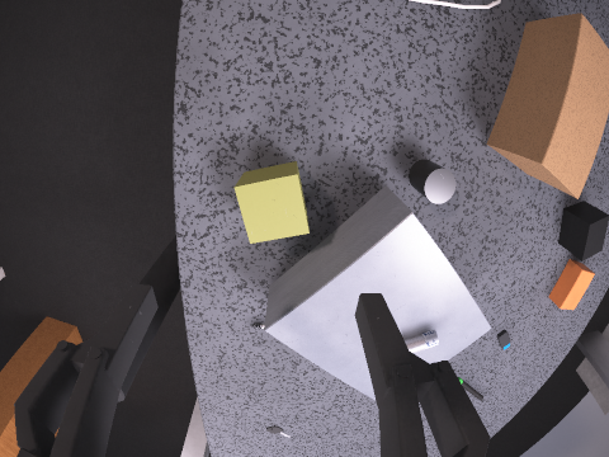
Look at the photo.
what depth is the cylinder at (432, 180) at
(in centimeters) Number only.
21.0
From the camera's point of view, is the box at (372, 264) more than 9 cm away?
Yep
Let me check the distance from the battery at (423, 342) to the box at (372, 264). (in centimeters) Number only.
9.2
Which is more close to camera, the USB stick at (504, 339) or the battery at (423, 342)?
battery
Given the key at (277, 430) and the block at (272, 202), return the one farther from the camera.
key
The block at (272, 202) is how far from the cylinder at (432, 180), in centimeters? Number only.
12.3
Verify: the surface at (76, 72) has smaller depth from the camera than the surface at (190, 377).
Yep
